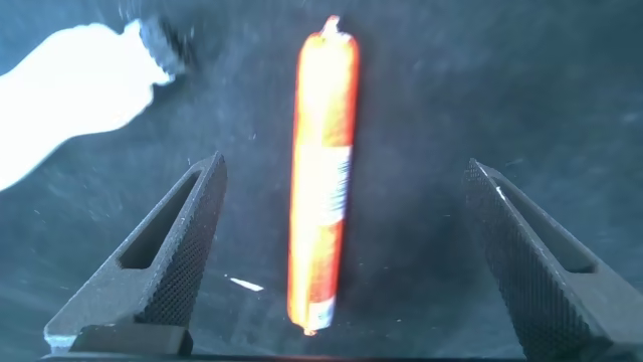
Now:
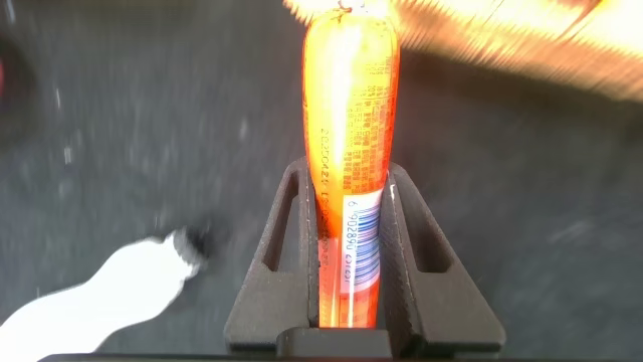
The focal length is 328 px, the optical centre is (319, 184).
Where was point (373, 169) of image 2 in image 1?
moved
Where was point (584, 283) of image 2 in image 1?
out of view
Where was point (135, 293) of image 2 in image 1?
[81, 91]
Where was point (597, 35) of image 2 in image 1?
out of view
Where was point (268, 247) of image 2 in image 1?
on the gripper
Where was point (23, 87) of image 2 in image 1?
out of view
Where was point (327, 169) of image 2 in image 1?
moved
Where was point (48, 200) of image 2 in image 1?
out of view
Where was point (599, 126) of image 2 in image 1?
out of view
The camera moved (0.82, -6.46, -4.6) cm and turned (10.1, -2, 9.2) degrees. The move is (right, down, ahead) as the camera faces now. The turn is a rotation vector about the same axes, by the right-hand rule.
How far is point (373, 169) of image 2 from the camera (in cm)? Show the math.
In image 1: it moved, so can't triangulate
Depth by eye ≈ 10.7 cm
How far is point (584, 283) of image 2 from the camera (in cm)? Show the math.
In image 1: out of view, so can't triangulate
Depth by eye ≈ 21.9 cm
